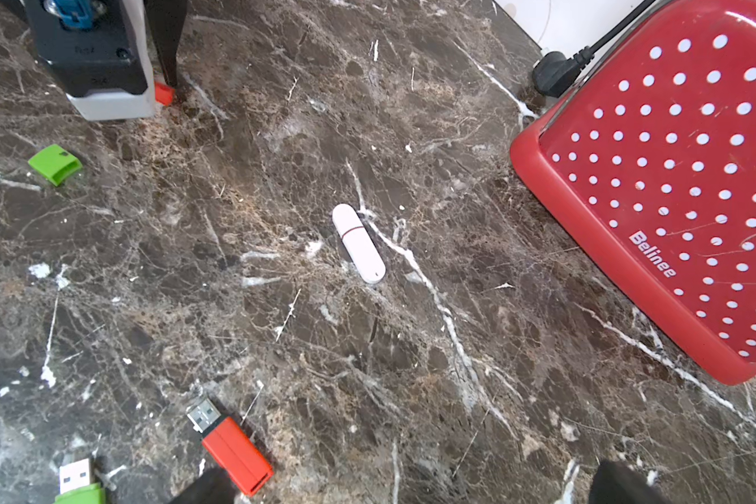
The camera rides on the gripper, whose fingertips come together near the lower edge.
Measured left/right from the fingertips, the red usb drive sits 10.3 cm left.
